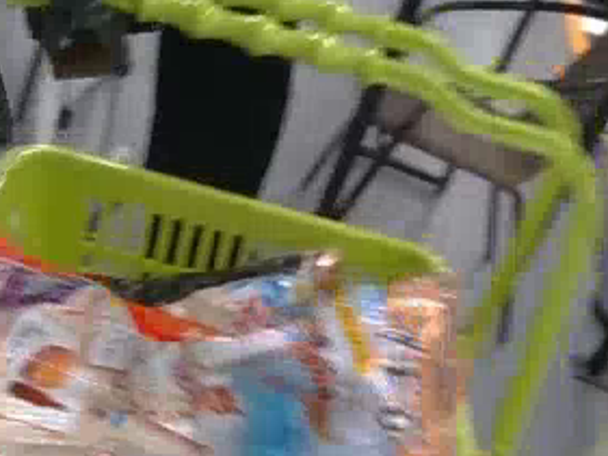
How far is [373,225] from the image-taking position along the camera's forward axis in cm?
226.8

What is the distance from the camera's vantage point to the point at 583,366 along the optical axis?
6.631 ft

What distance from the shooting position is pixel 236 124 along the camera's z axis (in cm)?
142.1

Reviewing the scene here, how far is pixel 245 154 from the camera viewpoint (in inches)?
57.89
